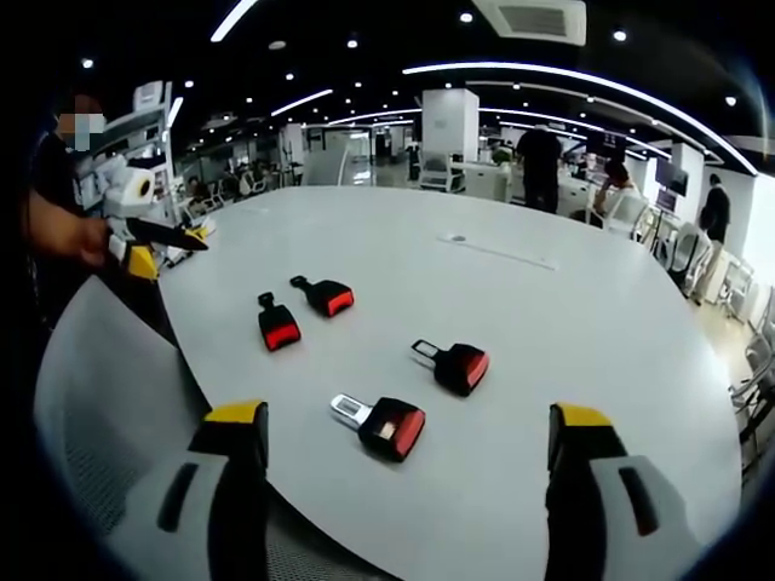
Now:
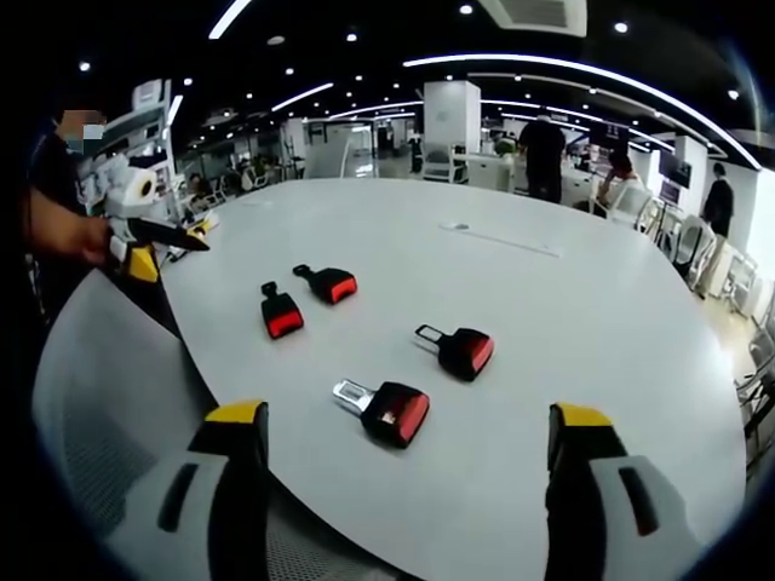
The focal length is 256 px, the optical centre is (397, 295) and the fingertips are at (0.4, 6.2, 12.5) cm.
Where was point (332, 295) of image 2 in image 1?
[329, 309]
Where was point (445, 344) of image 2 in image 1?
[440, 359]
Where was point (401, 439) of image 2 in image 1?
[397, 454]
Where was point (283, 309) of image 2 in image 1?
[281, 321]
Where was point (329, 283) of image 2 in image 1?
[326, 296]
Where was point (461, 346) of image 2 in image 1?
[457, 362]
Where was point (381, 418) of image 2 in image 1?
[377, 433]
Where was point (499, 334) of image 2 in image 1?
[494, 348]
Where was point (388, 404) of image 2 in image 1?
[384, 420]
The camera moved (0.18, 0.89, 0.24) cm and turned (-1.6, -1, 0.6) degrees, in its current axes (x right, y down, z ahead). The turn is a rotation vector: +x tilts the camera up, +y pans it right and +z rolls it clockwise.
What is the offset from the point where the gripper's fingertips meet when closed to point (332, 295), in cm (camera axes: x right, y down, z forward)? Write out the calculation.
In image 1: (329, 309)
Lens distortion: small
Without the rotation = (329, 309) rotated by (1.6, 1, -0.6) degrees = (334, 302)
Parallax in y = 302 - 295 = 7 px, too small to triangulate
Depth ≈ 35.2 cm
Right of the camera ≈ -9.2 cm
Down from the camera ≈ 0.1 cm
From the fingertips = (right, down, depth) - fingertips = (-9.2, 0.1, 35.2) - (0.4, 6.2, 12.5) = (-9.6, -6.1, 22.7) cm
Between the fingers? no
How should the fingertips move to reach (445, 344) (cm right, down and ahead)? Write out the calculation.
In image 1: (440, 359)
Lens distortion: small
Without the rotation = (440, 359) rotated by (1.6, 1, -0.6) degrees = (445, 351)
Parallax in y = 351 - 344 = 7 px, too small to triangulate
Depth ≈ 26.6 cm
Right of the camera ≈ 5.1 cm
Down from the camera ≈ 5.2 cm
From the fingertips = (right, down, depth) - fingertips = (5.1, 5.2, 26.6) - (0.4, 6.2, 12.5) = (4.7, -1.0, 14.1) cm
Between the fingers? no
